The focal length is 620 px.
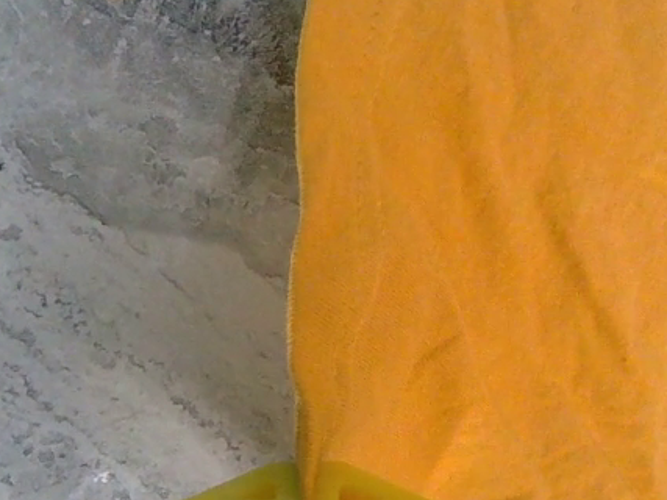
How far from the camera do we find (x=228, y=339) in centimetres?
12.0

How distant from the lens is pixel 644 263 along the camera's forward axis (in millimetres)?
151

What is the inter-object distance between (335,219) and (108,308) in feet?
0.153

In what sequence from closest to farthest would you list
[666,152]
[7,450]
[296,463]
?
[296,463]
[7,450]
[666,152]

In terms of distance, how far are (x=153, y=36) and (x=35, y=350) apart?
0.197ft

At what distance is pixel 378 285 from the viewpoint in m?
0.126

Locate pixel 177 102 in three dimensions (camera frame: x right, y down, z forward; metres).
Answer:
(-0.029, -0.027, 0.111)

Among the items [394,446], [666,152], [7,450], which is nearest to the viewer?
[7,450]

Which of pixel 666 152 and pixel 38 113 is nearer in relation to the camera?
pixel 38 113

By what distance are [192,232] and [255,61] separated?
3.4 cm

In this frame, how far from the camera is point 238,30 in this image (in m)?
0.113

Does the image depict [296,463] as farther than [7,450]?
No

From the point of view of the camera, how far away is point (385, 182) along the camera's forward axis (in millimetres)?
125

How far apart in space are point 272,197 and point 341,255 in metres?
0.018

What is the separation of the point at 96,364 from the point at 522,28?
0.110 metres

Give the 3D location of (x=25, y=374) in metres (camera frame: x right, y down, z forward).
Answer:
(-0.056, 0.022, 0.106)

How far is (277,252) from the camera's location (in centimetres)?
12.2

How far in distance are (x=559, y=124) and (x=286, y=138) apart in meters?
0.062

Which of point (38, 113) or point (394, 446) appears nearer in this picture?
point (38, 113)

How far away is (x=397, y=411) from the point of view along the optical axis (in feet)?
0.419

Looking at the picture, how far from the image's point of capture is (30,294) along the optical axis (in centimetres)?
10.5

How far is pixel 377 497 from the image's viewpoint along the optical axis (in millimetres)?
77

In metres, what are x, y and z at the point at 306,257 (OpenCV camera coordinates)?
(-0.005, 0.001, 0.122)
